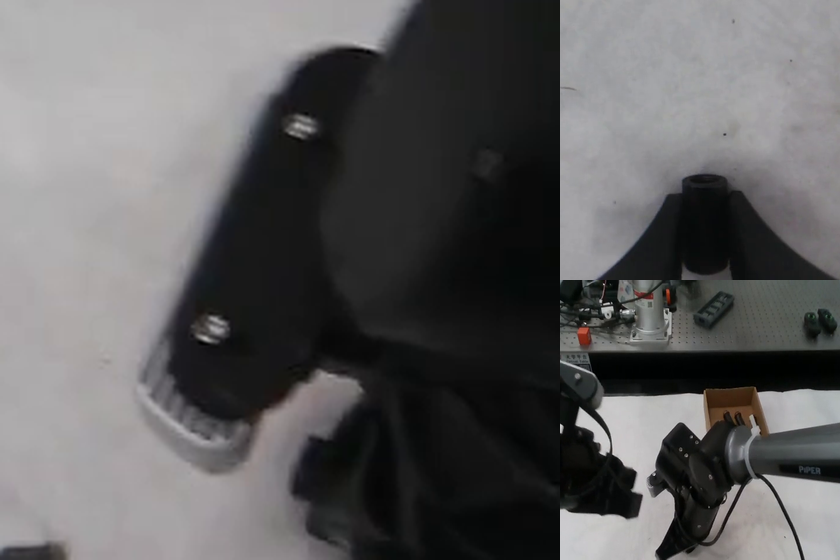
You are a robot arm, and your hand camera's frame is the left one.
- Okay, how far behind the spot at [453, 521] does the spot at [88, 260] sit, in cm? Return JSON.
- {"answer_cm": 11.6}
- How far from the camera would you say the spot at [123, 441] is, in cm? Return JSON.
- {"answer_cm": 33.0}
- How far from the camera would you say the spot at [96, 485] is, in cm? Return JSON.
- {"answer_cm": 32.4}
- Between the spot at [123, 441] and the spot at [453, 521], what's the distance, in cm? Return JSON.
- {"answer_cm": 12.2}
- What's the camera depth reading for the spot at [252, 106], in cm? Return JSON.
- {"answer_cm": 38.2}
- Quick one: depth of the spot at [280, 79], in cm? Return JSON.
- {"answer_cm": 38.7}
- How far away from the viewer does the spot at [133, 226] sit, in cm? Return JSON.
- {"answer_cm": 35.8}
